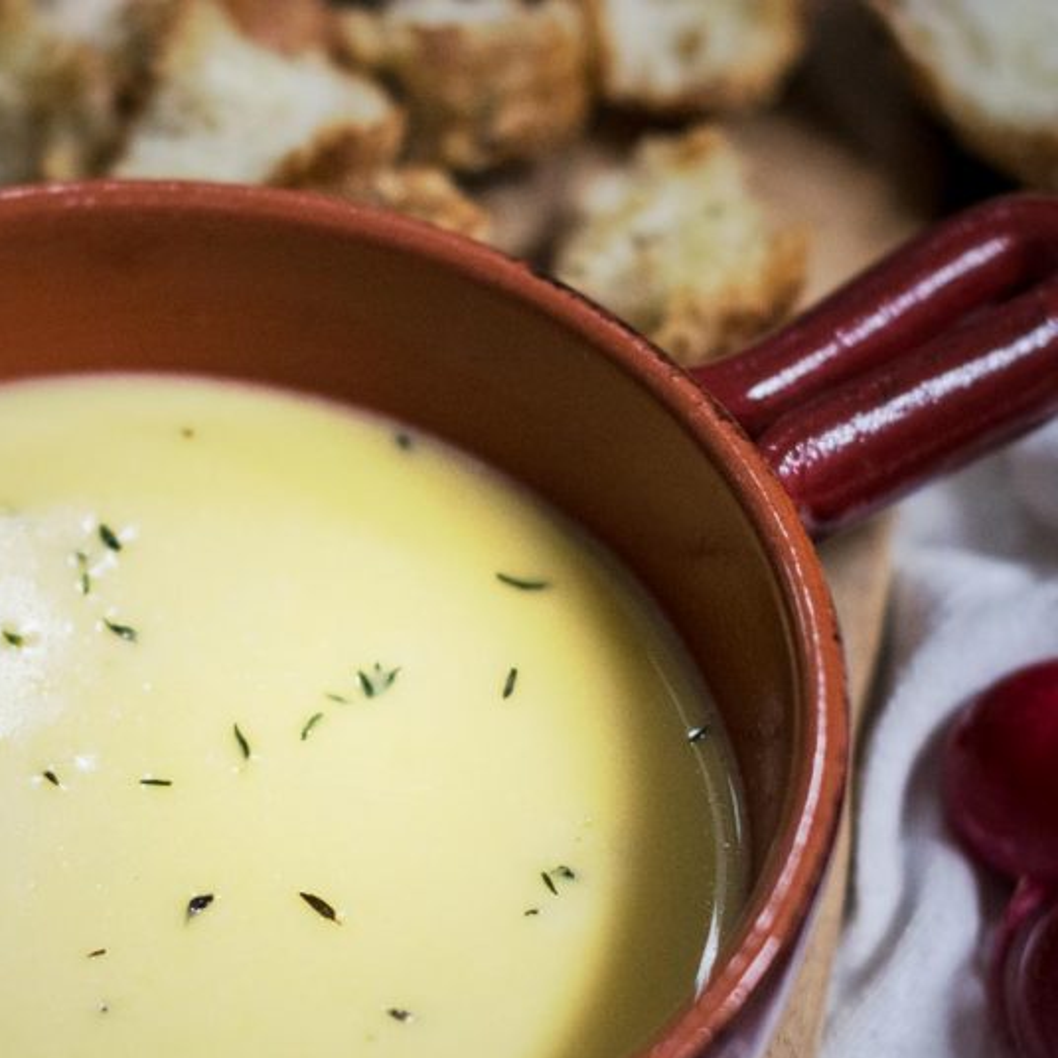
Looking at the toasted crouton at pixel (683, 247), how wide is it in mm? Approximately 37 millimeters
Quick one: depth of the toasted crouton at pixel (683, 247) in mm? Approximately 522 millimeters
